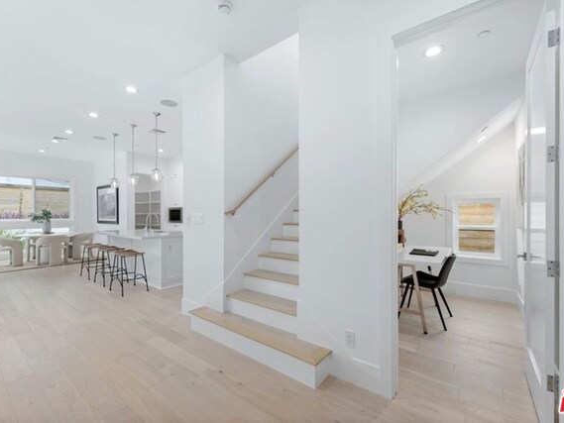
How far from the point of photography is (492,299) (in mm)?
3599

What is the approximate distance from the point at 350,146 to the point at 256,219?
5.40 feet

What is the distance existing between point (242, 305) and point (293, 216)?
1.47m

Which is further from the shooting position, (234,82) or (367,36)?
(234,82)

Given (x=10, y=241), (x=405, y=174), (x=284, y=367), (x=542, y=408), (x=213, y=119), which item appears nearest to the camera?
(x=542, y=408)

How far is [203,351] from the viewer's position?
2.36 metres

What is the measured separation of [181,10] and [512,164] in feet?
14.5

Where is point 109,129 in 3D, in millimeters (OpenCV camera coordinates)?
(-3461, -1658, 5389)

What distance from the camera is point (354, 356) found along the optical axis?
1.87m

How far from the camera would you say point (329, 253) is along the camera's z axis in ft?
6.49

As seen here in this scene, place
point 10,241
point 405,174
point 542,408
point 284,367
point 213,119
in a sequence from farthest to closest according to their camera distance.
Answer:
1. point 10,241
2. point 405,174
3. point 213,119
4. point 284,367
5. point 542,408

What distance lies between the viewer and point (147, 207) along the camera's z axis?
26.0ft

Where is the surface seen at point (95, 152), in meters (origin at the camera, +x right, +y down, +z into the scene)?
(-5.05, -1.62, 7.29)

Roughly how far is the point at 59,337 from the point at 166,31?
313cm

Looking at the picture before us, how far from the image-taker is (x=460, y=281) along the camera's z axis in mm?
3875

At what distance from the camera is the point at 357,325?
6.07ft

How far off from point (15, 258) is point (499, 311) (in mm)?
9213

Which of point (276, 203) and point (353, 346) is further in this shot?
point (276, 203)

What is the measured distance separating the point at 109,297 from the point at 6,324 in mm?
1062

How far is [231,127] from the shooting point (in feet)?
9.45

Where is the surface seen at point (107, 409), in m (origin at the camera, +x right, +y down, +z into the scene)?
(-1.09, 1.24, 1.68)

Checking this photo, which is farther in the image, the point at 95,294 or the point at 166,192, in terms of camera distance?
the point at 166,192

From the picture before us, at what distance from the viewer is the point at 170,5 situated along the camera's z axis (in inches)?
86.7
